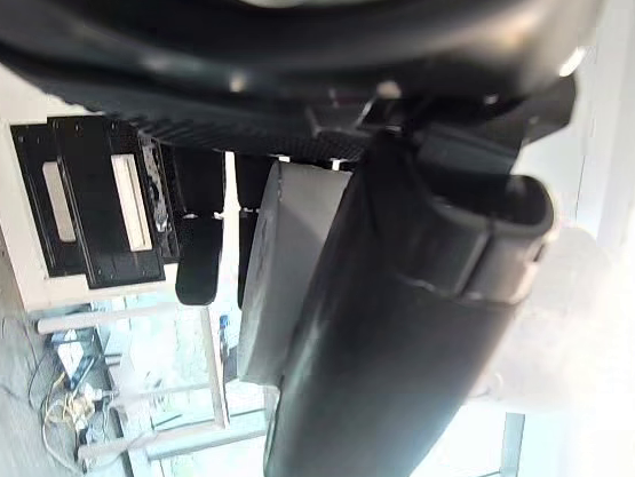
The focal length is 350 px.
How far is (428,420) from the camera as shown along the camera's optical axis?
65 millimetres

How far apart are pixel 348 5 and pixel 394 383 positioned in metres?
0.06

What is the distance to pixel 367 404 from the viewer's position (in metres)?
0.06

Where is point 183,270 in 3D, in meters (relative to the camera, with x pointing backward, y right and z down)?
(-0.140, -0.054, 0.013)

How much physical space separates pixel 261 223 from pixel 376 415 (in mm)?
68

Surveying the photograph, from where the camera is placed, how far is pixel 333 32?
45mm

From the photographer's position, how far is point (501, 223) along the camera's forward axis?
5.1cm

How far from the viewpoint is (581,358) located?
9.7 cm

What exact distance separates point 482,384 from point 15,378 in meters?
1.59

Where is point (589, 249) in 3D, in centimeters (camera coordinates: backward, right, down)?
(-10.2, 8.0, 0.3)

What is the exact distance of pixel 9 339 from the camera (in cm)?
118.3

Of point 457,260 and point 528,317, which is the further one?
point 528,317

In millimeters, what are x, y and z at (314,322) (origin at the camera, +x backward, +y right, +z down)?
(-66, -1, 16)

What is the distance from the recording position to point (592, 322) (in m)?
0.10

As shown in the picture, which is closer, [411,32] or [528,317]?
[411,32]

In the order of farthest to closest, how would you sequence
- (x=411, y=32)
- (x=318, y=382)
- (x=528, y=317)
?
1. (x=528, y=317)
2. (x=318, y=382)
3. (x=411, y=32)

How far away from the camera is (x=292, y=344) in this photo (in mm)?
77

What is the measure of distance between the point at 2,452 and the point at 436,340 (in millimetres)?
1572

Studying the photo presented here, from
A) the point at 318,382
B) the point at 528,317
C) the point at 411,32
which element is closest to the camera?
the point at 411,32

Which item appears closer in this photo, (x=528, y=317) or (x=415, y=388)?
(x=415, y=388)

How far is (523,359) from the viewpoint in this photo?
97 millimetres

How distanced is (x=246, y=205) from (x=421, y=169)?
0.09 meters

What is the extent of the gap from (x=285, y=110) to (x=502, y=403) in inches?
3.90
